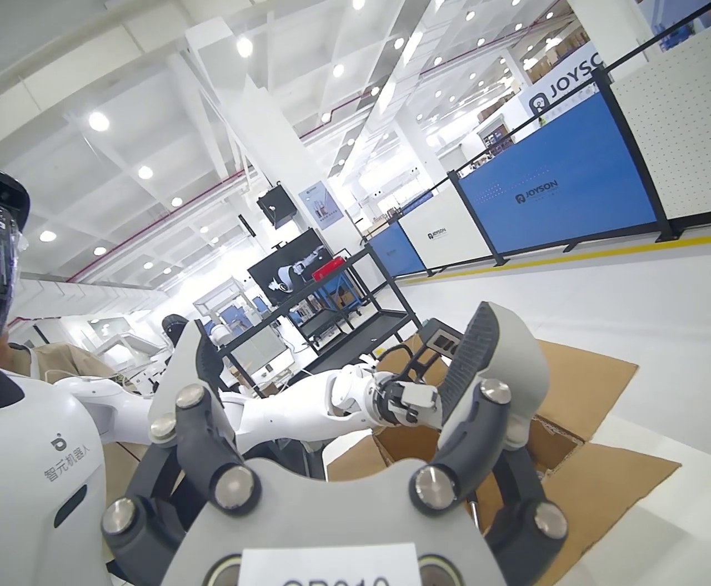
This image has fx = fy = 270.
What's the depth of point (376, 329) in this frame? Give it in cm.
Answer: 118.3
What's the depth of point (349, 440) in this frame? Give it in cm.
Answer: 87.1
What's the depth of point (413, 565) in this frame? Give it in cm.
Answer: 4.8
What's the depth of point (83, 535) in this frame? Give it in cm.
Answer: 30.4
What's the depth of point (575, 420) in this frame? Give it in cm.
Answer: 33.3
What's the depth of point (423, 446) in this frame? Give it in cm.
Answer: 59.0
